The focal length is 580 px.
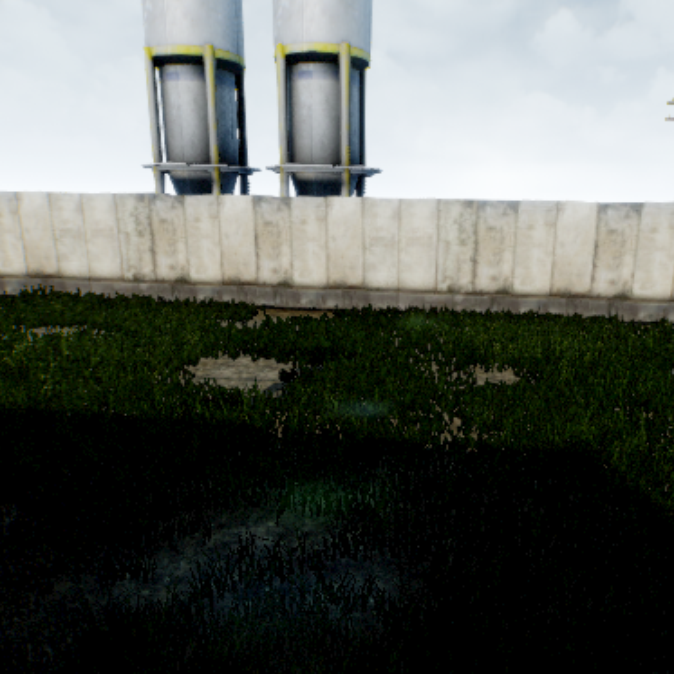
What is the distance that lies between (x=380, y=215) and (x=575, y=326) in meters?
7.03

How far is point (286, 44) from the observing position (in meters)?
24.1

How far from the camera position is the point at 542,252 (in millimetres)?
17791

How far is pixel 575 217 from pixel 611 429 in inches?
418

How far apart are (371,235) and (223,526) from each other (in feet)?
45.0

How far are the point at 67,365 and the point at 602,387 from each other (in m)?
10.4

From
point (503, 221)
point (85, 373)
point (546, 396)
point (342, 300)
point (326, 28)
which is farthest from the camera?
point (326, 28)

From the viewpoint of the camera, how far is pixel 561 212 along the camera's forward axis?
57.2ft

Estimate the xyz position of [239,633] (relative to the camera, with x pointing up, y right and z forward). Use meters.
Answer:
(-2.31, -0.75, 4.52)

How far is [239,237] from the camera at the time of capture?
20.0m

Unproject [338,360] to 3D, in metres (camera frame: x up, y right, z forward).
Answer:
(-0.54, 0.07, 13.14)

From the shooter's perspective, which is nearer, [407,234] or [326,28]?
[407,234]

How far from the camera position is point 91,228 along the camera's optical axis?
21.2 m

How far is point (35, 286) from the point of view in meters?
22.2

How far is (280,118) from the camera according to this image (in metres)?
24.8

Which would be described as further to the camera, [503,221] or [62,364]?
[503,221]

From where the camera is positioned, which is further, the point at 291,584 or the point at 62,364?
the point at 62,364

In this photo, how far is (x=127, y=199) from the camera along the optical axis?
20.7 m

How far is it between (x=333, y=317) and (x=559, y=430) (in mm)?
10452

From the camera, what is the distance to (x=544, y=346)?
1287 cm

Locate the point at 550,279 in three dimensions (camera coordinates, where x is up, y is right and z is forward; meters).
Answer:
(1.84, 6.81, 17.90)

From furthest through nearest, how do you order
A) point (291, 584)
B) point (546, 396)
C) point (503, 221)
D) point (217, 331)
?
point (503, 221)
point (217, 331)
point (546, 396)
point (291, 584)

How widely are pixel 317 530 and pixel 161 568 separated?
163 centimetres
